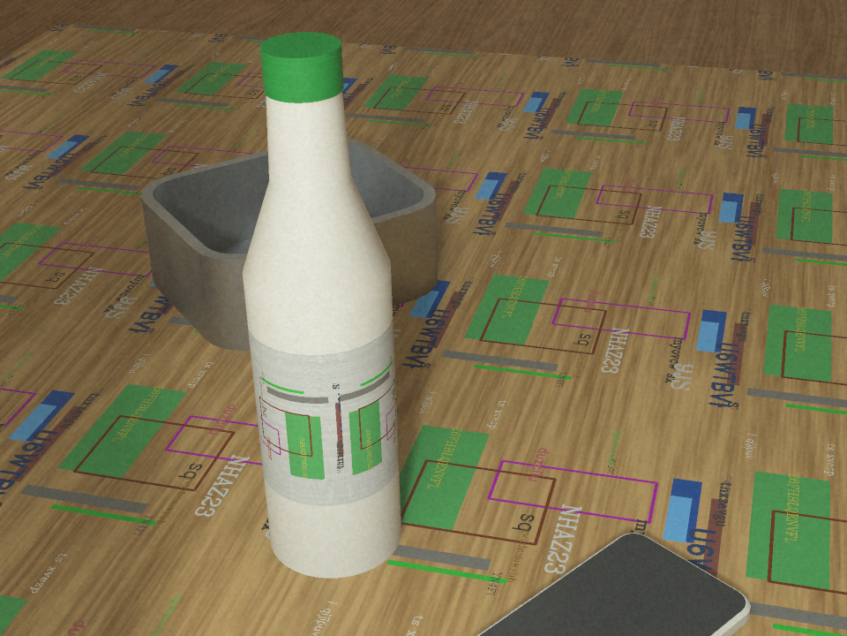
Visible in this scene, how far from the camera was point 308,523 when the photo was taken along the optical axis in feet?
1.827

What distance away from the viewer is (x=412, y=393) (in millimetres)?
695

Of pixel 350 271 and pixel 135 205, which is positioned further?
pixel 135 205

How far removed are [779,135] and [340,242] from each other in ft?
1.920

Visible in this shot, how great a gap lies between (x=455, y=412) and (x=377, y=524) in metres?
0.125

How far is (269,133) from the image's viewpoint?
0.491 m

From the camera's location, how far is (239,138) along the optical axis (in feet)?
3.309

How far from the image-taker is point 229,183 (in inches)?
32.51

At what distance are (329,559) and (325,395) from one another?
0.085 meters

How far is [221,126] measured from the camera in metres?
1.030

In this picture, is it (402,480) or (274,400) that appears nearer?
(274,400)

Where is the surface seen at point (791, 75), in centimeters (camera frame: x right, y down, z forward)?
(31.1, -20.5, 110.1)

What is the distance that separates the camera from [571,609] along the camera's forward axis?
539 millimetres

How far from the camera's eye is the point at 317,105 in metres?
0.478

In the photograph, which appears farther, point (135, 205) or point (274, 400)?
point (135, 205)

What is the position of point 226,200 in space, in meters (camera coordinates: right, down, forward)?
(-0.126, -0.074, 0.830)

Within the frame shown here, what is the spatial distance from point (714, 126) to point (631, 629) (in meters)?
0.569
